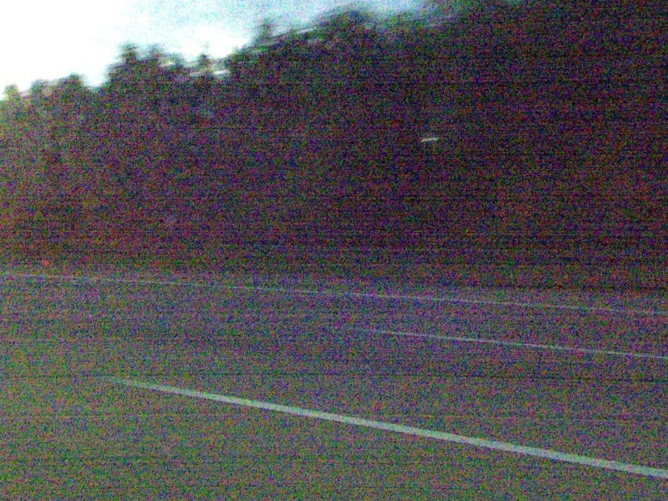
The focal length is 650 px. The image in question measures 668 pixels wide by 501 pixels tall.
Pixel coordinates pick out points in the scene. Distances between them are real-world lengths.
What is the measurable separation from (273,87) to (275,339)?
37.9 m

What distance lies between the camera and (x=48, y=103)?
55.8 meters

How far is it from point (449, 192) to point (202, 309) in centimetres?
2023

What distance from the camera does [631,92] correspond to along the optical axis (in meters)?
28.9

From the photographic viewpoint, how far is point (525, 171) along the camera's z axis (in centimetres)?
2923

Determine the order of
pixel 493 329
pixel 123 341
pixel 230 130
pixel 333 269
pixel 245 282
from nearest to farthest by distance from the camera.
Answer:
pixel 123 341
pixel 493 329
pixel 245 282
pixel 333 269
pixel 230 130

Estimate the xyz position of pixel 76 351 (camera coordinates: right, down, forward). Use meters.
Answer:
(-3.04, 1.15, 7.42)

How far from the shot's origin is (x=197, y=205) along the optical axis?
1732 inches

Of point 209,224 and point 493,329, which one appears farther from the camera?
point 209,224

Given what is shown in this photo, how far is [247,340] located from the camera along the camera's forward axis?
27.1 feet

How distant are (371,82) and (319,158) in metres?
6.50

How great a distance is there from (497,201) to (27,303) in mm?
22632

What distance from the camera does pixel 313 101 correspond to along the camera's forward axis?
41.9m

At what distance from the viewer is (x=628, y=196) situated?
81.8 feet

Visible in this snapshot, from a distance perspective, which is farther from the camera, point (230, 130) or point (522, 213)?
point (230, 130)

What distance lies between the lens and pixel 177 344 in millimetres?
7831

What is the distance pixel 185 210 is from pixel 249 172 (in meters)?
5.13

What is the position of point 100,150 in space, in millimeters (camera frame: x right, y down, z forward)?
(-18651, -7661, 49820)

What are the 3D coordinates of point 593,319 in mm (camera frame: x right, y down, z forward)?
(3946, 1008, 10551)

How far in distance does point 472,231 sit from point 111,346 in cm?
2252

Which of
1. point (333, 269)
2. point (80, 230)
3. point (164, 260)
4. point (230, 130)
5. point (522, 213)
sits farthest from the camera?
point (80, 230)

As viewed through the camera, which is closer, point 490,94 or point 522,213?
point 522,213

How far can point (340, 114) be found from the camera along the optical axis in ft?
118
